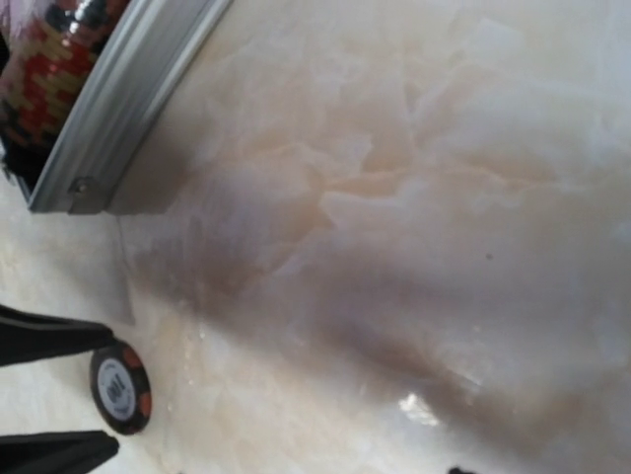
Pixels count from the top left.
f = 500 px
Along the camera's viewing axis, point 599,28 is 3.9 in out.
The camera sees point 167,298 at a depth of 7.0 in.
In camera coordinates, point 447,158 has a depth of 4.8 in.
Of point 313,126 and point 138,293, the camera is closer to point 313,126.
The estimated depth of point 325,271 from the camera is 5.6 in.
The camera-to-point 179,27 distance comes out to 6.0 in.
